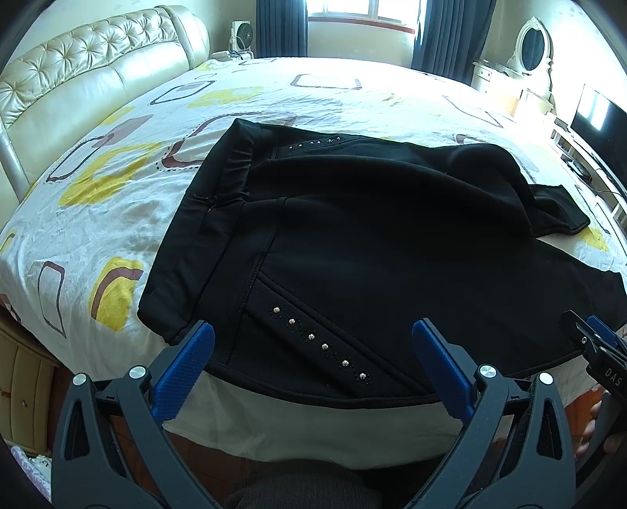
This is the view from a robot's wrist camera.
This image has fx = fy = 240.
**Question:** Could you check which is nearer to the camera, the black pants at [352, 242] or pixel [444, 152]?
A) the black pants at [352, 242]
B) pixel [444, 152]
**Answer:** A

**Question:** quick check: pixel [225, 390] or pixel [183, 101] closer to cam?
A) pixel [225, 390]
B) pixel [183, 101]
**Answer:** A

**Question:** Which one's nearer, pixel [257, 204] or pixel [321, 349]?
A) pixel [257, 204]
B) pixel [321, 349]
**Answer:** B

**Question:** Could you figure out which of pixel [361, 251] and pixel [443, 124] is farther away?
A) pixel [361, 251]
B) pixel [443, 124]
**Answer:** B

**Question:** Can you estimate how far pixel [361, 251] is from pixel [257, 204]?
A) 8 centimeters
B) 12 centimeters
**Answer:** B

